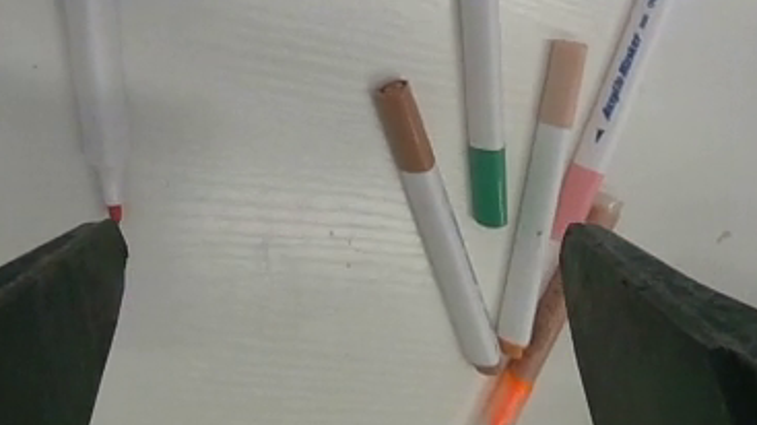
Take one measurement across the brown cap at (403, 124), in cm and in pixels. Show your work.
Actual span ≈ 3.3 cm
Edges: (389, 82), (419, 172)
Apparent span = √((419 − 389)² + (172 − 82)²) = 95 px
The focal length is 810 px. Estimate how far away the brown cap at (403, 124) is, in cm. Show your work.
Depth = focal length × actual span ÷ apparent span = 810 × 3.3 ÷ 95 = 28.1 cm
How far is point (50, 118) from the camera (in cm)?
23.0
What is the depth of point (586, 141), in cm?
30.5
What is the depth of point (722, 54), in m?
0.32
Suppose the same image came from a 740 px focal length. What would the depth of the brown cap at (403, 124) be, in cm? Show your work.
Depth = focal length × actual span ÷ apparent span = 740 × 3.3 ÷ 95 = 25.7 cm
